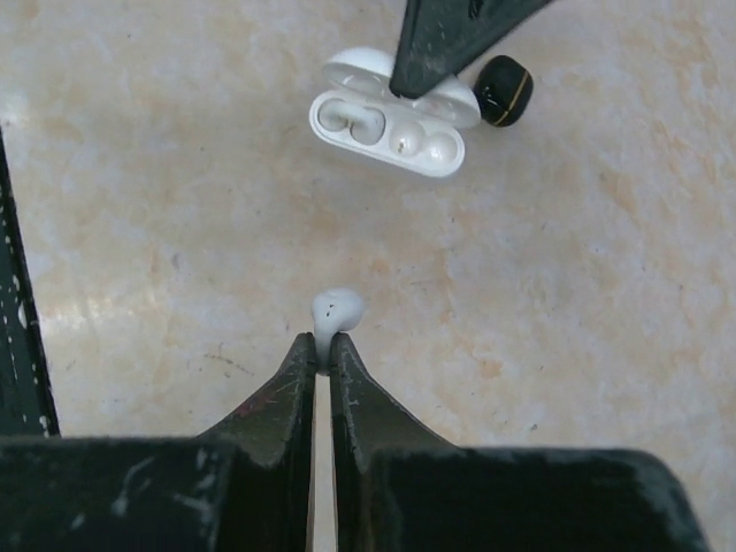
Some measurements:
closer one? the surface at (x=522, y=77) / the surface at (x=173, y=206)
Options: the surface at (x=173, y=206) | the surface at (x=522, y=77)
the surface at (x=173, y=206)
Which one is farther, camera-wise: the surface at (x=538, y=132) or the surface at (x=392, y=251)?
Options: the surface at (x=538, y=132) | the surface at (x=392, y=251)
the surface at (x=538, y=132)
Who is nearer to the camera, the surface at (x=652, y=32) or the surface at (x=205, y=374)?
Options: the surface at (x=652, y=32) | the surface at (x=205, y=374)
the surface at (x=205, y=374)
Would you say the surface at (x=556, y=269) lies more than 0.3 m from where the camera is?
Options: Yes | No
Yes
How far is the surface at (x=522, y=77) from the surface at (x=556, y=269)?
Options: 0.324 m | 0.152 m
0.152 m
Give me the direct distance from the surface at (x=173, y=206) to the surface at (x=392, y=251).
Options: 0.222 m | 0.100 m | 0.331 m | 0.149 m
0.149 m
